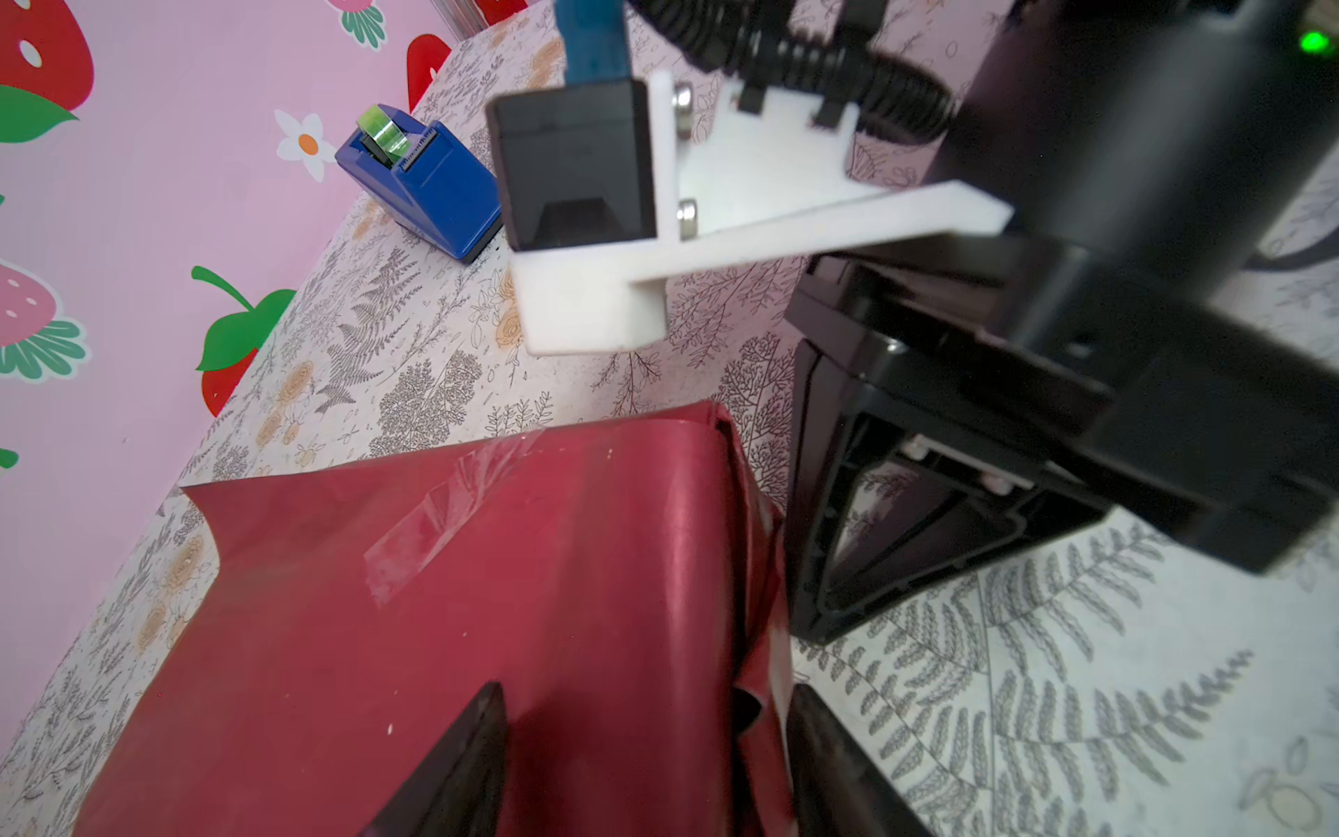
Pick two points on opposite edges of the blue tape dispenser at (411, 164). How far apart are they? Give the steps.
Actual size: about 12.8 cm
Opposite edges: (361, 116), (489, 240)
Size in the image = sqrt((489 - 361)^2 + (240 - 116)^2) = 178 px
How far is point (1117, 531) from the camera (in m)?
0.125
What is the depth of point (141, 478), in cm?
42.8
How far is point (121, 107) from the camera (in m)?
0.403
